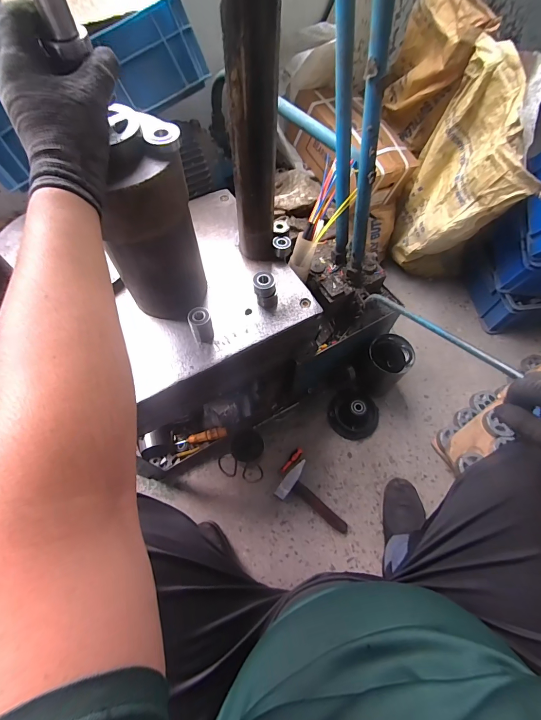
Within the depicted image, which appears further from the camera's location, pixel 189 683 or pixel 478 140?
pixel 478 140

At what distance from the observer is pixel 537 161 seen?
0.878 metres

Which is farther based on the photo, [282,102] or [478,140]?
[478,140]

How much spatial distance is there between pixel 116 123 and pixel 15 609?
41.6cm

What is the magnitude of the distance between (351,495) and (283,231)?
0.684 metres

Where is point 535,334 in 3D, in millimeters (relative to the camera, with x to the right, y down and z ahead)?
(878, -86, 1077)

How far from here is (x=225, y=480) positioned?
2.897ft

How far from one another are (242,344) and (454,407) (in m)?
0.759

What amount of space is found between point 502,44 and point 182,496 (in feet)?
4.193

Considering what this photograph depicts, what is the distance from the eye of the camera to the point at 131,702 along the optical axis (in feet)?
0.494

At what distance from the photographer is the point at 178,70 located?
23.11 inches

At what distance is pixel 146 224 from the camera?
0.390m

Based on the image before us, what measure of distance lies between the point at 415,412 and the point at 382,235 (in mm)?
611

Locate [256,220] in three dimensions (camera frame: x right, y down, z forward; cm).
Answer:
(-2.4, -23.9, 55.7)

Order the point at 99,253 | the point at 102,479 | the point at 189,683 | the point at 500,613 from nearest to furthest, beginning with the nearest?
1. the point at 102,479
2. the point at 99,253
3. the point at 189,683
4. the point at 500,613

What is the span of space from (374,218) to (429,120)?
12.36 inches

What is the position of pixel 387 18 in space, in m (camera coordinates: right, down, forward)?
(0.139, -0.409, 0.389)

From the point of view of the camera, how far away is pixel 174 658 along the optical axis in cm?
35.3

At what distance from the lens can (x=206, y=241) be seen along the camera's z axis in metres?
0.657

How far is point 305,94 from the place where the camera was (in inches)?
39.61

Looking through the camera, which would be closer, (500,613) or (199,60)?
(500,613)

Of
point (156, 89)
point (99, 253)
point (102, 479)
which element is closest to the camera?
point (102, 479)

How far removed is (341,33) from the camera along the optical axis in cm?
44.2
